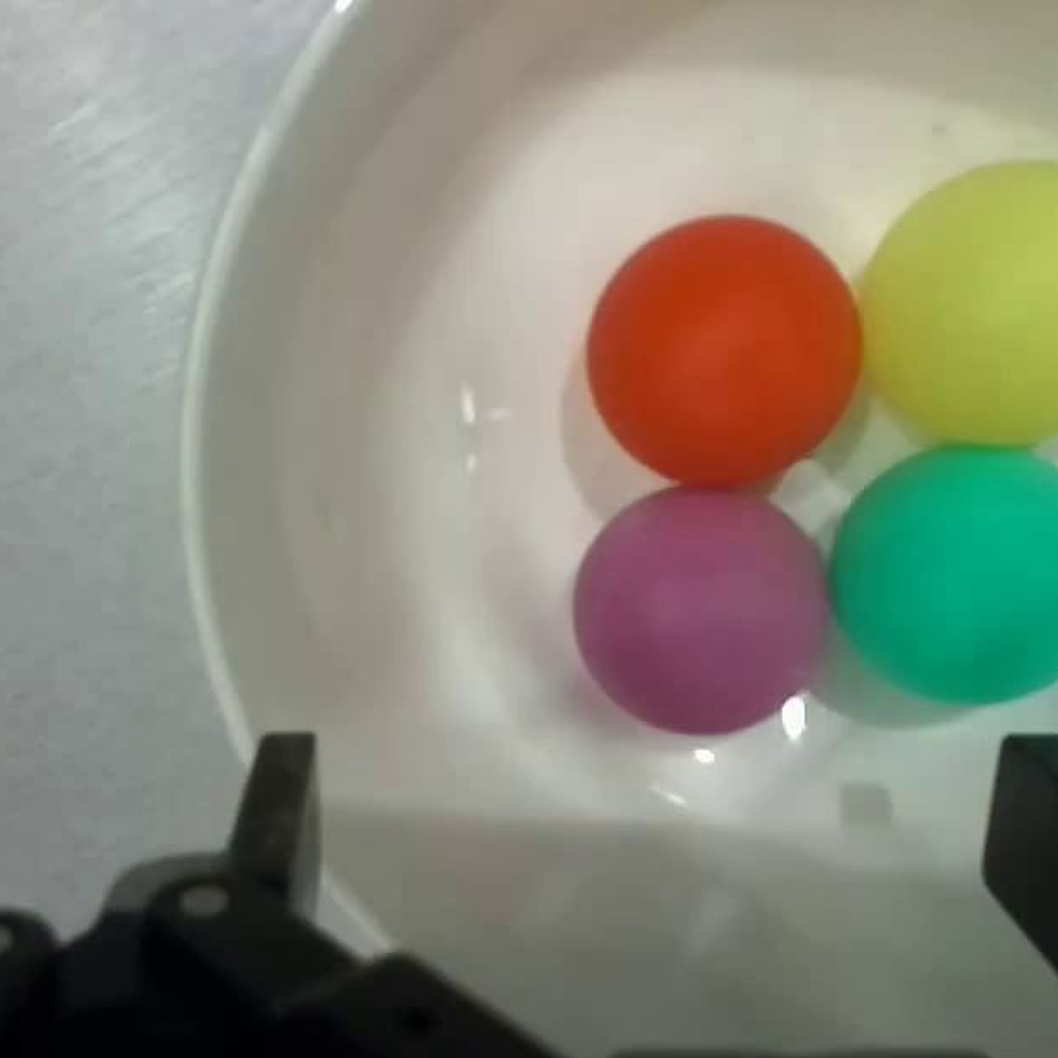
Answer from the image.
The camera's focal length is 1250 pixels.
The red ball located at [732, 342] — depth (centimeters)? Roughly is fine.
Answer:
17 cm
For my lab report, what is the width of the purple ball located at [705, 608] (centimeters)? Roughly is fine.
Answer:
4 cm
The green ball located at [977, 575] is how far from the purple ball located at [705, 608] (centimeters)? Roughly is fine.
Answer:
4 cm
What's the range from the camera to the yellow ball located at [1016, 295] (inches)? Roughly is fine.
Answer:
7 in
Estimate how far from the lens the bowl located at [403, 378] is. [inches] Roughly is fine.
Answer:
7 in
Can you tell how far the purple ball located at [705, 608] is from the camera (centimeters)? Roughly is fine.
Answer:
18 cm
